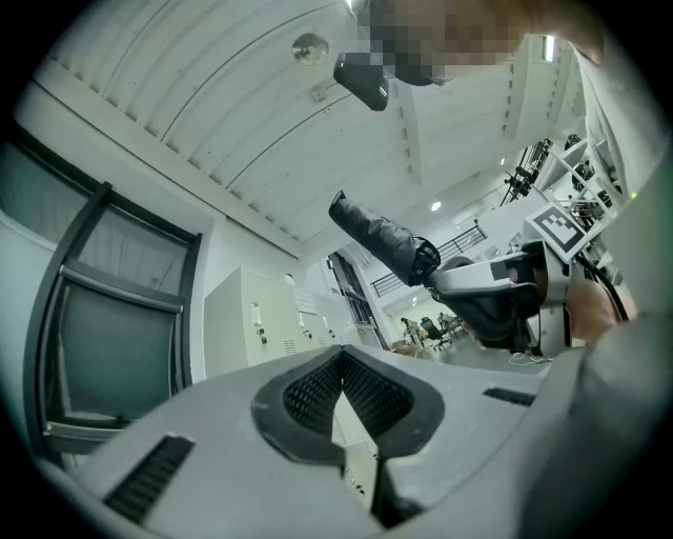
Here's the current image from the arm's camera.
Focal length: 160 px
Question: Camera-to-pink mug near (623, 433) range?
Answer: Not visible.

Question: Point (373, 188) is it farther from camera than point (314, 314)?
Answer: Yes.

Question: Give the depth of point (470, 237) relative to the camera.
Answer: Around 5792 mm.

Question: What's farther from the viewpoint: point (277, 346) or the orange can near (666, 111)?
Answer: Orange can not visible.

Question: Work out how far point (223, 220) is from the umbrella near (385, 236).
Answer: Around 1528 mm.

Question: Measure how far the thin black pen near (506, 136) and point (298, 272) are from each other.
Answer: Not in frame.

